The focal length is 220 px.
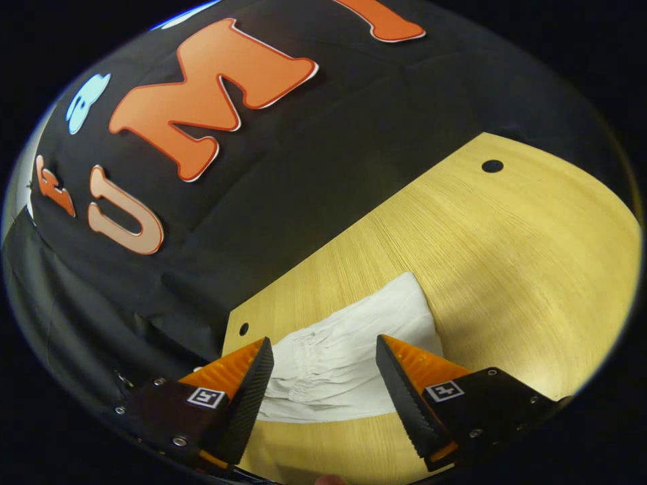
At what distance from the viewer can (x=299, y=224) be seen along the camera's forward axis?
20.53 inches

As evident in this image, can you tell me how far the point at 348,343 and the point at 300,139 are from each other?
0.413 metres

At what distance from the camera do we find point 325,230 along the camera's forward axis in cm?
55.3

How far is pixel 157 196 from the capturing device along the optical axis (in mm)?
383

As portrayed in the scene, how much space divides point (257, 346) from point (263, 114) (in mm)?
390

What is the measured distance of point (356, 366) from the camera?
0.266 meters

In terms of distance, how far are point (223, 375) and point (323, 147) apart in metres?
0.419

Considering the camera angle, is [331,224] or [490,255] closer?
[490,255]

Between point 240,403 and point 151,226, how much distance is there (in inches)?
23.16

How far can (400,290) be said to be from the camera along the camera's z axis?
315mm

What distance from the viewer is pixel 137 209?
391 mm

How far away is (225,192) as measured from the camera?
41.8 centimetres

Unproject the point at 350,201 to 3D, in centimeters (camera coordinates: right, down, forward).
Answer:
(6.5, -11.1, 49.6)

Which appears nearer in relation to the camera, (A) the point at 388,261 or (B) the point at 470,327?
(B) the point at 470,327

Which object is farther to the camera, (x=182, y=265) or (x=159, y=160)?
(x=182, y=265)

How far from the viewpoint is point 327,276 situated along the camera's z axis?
1.629ft

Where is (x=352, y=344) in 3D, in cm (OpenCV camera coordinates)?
(4.5, 17.7, 29.5)

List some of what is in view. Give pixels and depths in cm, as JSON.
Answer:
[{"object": "gathered elastic waist", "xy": [315, 367], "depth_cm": 31.1}]
